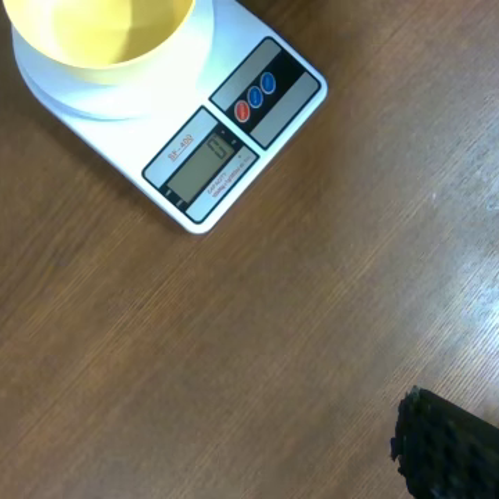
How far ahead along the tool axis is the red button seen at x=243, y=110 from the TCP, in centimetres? 26.4
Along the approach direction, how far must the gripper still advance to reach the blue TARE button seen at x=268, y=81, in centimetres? 27.7
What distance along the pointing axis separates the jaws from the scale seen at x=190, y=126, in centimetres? 25.4
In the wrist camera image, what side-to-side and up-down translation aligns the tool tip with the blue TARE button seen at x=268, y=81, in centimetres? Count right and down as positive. 5.3, -3.9
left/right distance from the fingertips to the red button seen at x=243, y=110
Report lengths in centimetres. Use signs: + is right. 3.4
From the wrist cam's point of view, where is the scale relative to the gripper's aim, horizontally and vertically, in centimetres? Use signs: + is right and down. -0.3, -1.1
